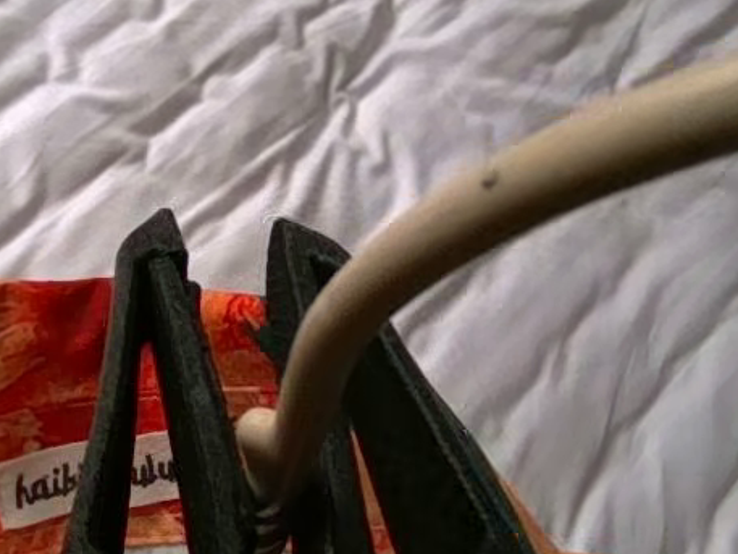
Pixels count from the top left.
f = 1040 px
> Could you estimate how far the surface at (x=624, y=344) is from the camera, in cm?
66.0 cm
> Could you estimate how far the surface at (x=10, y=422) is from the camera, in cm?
22.4 cm
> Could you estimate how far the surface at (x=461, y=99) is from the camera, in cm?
67.9 cm
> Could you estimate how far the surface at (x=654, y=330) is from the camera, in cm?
67.3 cm
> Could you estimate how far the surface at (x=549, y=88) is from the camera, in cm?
70.9 cm
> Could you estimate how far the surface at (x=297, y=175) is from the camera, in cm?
61.3 cm
